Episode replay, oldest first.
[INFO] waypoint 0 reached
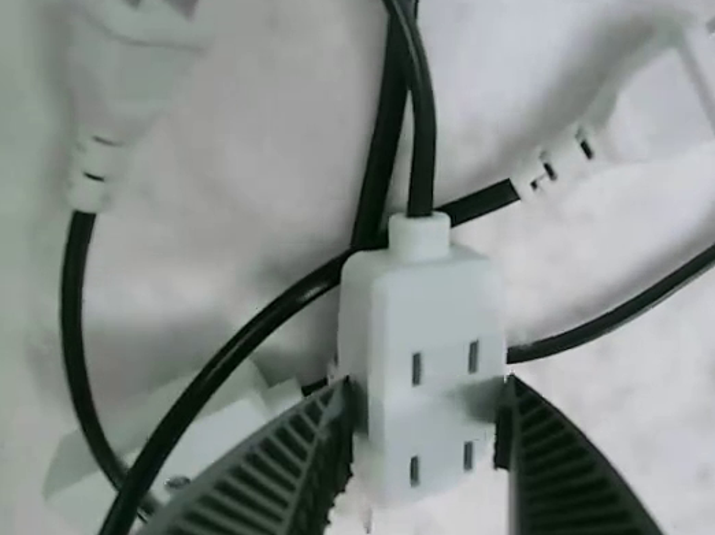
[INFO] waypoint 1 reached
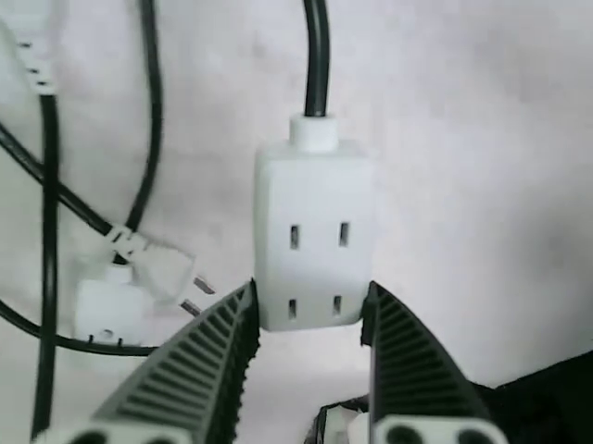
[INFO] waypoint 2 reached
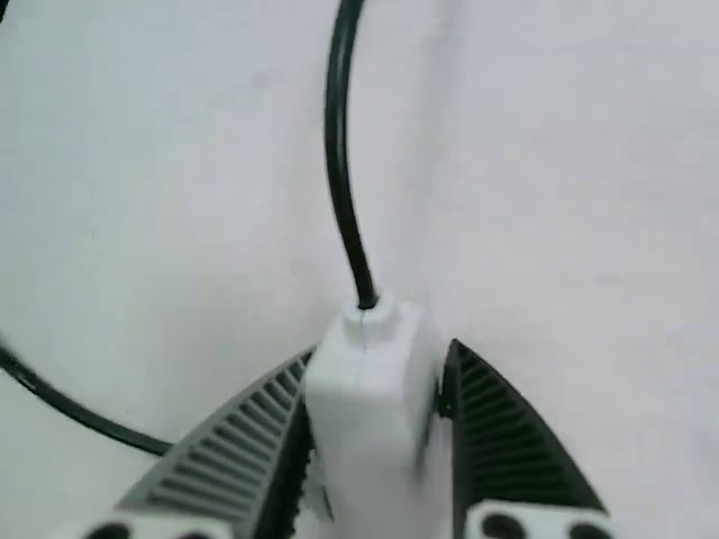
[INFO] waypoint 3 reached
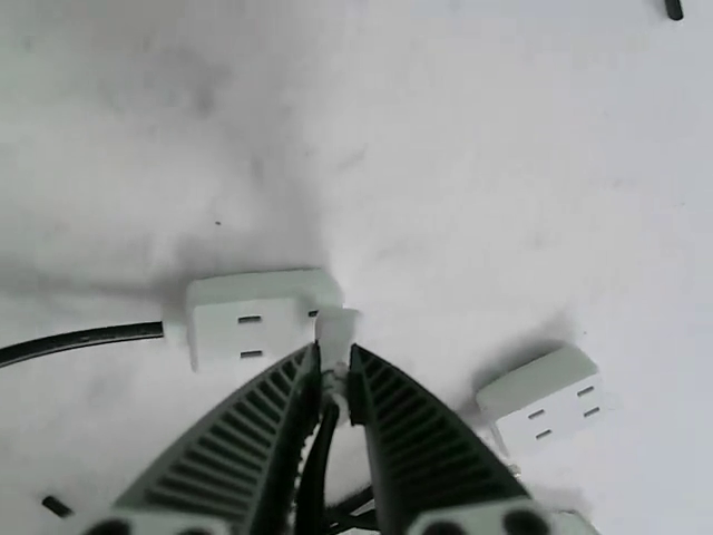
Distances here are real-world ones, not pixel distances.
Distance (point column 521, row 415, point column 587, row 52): 0.134 metres
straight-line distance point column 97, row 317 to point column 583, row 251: 0.177 metres
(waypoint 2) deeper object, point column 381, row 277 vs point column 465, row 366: Point column 381, row 277
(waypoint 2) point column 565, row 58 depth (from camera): 0.119 metres
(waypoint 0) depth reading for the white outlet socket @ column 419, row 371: 0.112 metres
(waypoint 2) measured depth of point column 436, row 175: 0.130 metres
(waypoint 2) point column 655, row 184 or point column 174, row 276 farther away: Point column 174, row 276
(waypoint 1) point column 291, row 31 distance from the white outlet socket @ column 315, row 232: 0.067 metres
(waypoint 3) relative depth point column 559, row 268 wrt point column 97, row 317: 0.031 metres
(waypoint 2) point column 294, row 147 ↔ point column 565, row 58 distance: 0.071 metres
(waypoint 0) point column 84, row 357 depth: 0.131 metres
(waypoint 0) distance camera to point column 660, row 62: 0.103 metres
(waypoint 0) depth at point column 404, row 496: 0.118 metres
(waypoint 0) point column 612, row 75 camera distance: 0.108 metres
